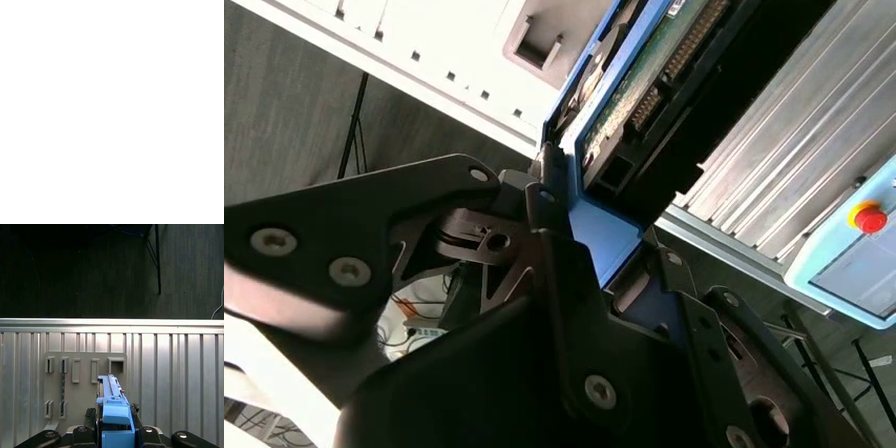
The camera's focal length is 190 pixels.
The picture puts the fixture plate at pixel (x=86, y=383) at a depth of 0.45 m.
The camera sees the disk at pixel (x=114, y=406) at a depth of 0.13 m.
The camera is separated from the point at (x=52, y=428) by 0.41 m.
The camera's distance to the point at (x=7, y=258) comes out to 1.25 m.
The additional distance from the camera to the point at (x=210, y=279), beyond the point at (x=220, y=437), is 0.82 m.
